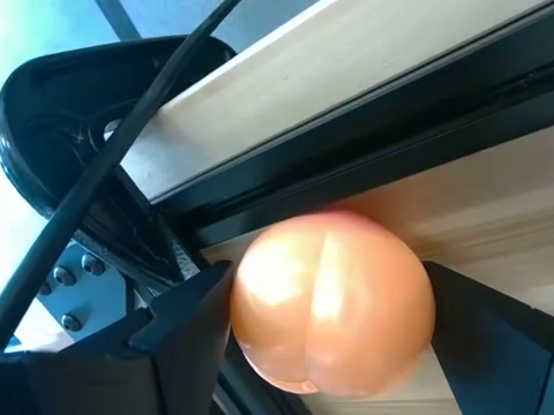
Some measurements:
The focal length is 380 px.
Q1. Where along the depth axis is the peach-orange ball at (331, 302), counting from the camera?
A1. 85 millimeters.

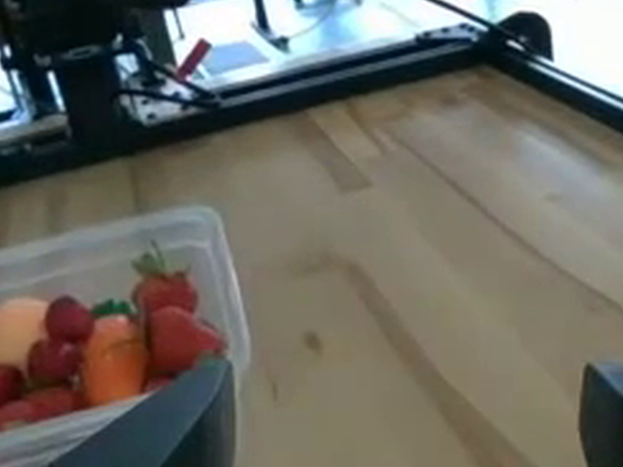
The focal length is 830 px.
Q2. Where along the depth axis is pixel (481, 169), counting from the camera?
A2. 591 millimeters.

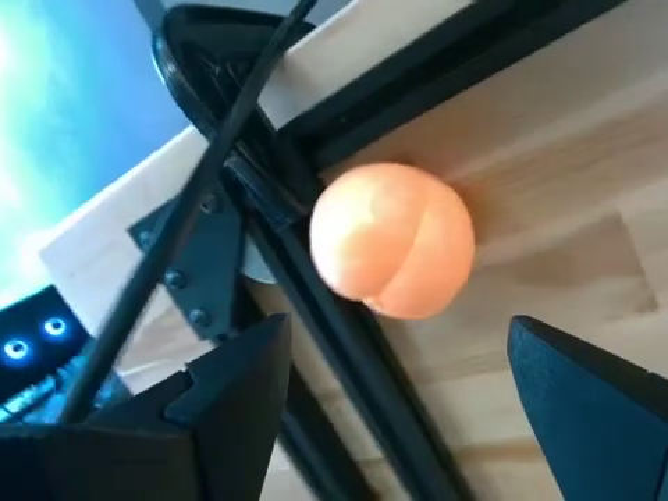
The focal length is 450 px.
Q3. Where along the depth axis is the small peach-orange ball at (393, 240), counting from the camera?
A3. 135 millimeters.

